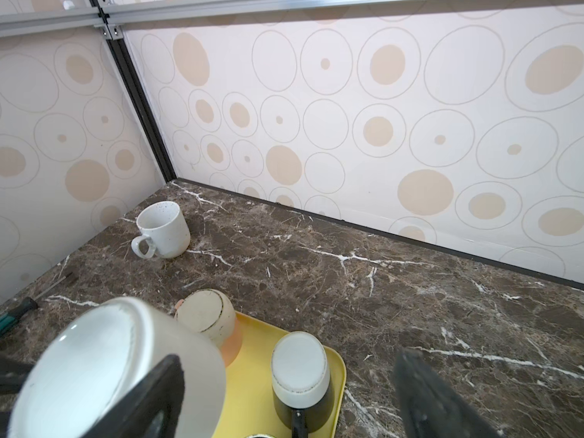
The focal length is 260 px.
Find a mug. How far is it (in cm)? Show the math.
Pixel: (160, 231)
Edge pixels: (159, 202), (160, 257)
Size in pixels = √((160 - 159)² + (257 - 202)²) = 55 px
True size ≈ 11.8 cm
Distance = focal length × true size / size in pixels = 260 × 11.8 / 55 = 55.8 cm
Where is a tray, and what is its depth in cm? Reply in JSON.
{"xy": [248, 415], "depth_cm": 36.3}
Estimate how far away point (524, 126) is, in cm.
41.0
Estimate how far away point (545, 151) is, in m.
0.415
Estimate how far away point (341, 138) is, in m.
0.565
